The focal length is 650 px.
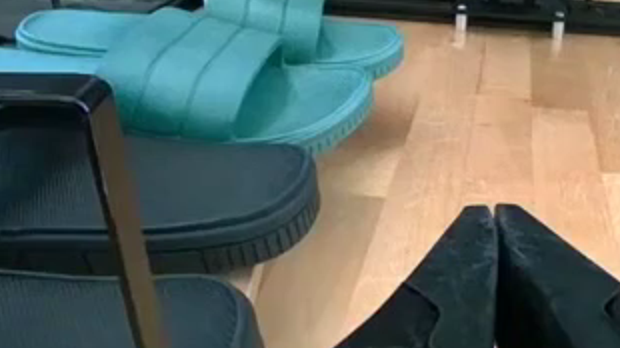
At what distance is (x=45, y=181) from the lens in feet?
1.055

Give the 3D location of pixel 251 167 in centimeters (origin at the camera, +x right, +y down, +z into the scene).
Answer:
(-2.7, -0.4, 32.0)

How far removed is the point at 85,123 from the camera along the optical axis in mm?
121

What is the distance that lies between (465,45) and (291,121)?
36.3 cm

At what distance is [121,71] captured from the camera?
35.4 cm

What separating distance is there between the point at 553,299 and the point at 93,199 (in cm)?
27.7

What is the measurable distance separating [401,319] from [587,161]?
0.430 meters

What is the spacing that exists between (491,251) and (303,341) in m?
0.256

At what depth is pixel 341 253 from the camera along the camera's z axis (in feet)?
1.251

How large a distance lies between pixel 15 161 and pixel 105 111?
215 mm

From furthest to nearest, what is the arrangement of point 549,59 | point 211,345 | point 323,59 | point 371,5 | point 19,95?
1. point 371,5
2. point 549,59
3. point 323,59
4. point 211,345
5. point 19,95

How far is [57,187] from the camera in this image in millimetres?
317

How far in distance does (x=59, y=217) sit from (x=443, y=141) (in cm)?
28.4

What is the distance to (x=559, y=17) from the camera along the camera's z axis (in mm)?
674

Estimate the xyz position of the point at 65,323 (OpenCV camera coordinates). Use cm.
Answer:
(-7.9, 4.9, 23.7)

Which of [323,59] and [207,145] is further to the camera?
[323,59]

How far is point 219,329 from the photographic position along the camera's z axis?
0.226 metres

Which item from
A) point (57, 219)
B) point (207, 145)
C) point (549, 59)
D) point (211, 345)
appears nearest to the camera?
point (211, 345)

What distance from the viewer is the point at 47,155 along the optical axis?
1.113 feet

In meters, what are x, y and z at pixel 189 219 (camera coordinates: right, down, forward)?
(-0.048, 0.018, 0.286)

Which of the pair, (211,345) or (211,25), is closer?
(211,345)

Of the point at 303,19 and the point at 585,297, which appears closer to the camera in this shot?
the point at 585,297

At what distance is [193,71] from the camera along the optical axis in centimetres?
35.6
